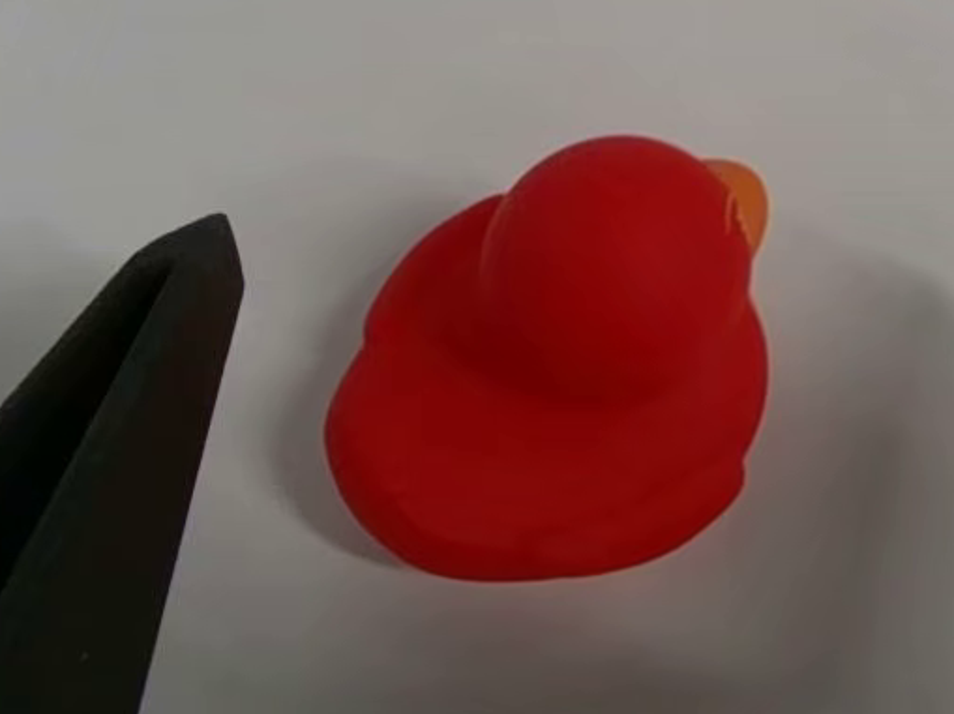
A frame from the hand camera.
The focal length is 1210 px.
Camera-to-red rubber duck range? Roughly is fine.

In this image, the depth of the red rubber duck is roughly 12 cm.

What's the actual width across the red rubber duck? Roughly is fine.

The width of the red rubber duck is 5 cm.

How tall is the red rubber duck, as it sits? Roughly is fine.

The red rubber duck stands 4 cm high.

